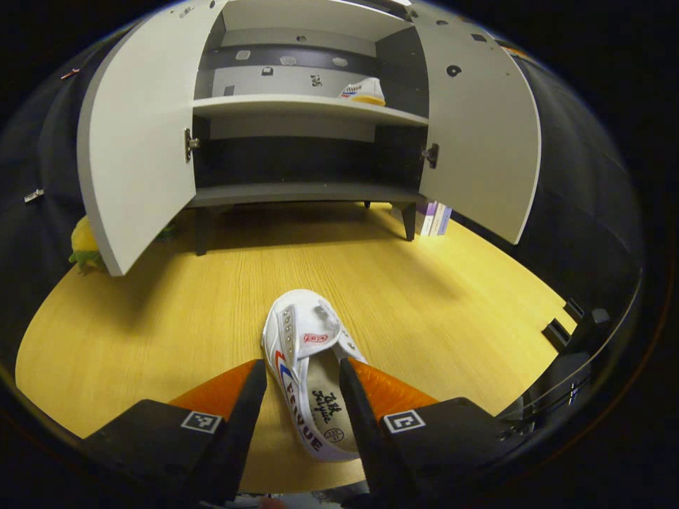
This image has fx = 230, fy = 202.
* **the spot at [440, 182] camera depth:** 0.400 m
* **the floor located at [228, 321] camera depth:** 0.266 m
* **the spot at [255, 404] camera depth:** 0.095 m
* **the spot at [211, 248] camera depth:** 0.420 m
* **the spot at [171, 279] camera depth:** 0.315 m
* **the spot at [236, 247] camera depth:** 0.433 m
